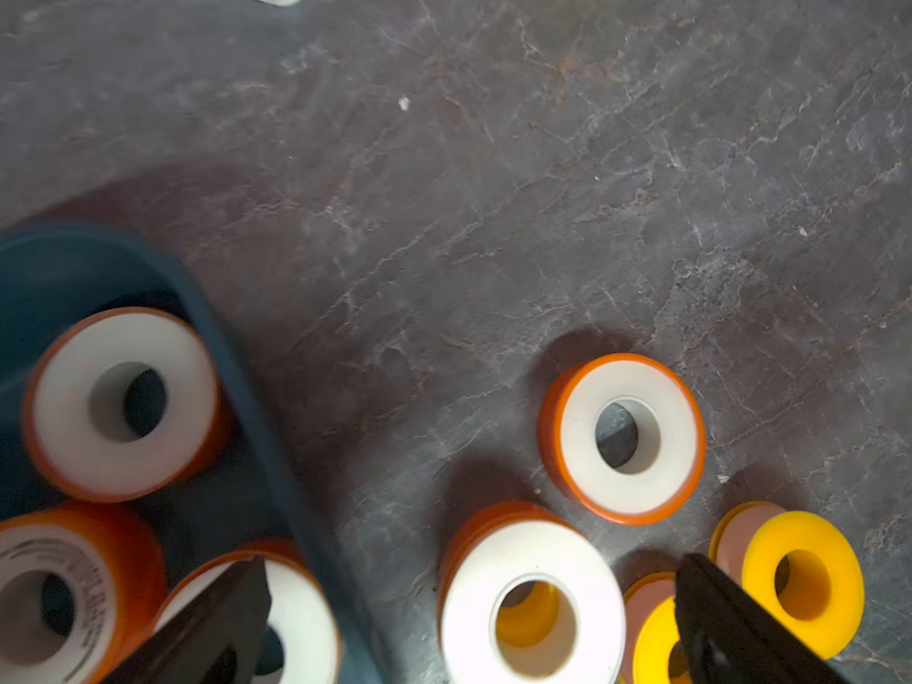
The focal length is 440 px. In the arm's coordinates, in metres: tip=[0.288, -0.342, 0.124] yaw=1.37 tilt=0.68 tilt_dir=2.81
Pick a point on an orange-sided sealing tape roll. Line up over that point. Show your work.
Orange-sided sealing tape roll: pixel (99, 462)
Spot straight below the gripper: (444, 497)
Offset right in the picture ≈ -0.134 m
Offset up in the picture ≈ 0.019 m
Picture right, in the arm's axes = (cos(yaw), sin(yaw)) = (cos(1.37), sin(1.37)) = (0.199, 0.980)
Picture up, in the arm's axes = (-sin(yaw), cos(yaw)) = (-0.980, 0.199)
Move = offset right · picture right + offset up · picture up = -0.134 · (0.199, 0.980) + 0.019 · (-0.980, 0.199) = (-0.045, -0.128) m
New position = tip + move = (0.288, -0.342) + (-0.045, -0.128) = (0.243, -0.470) m
Length of the move = √((-0.045)² + (-0.128)²) = 0.136 m
Lined up already (within 0.02 m)? 0.136 ≥ 0.02, so no
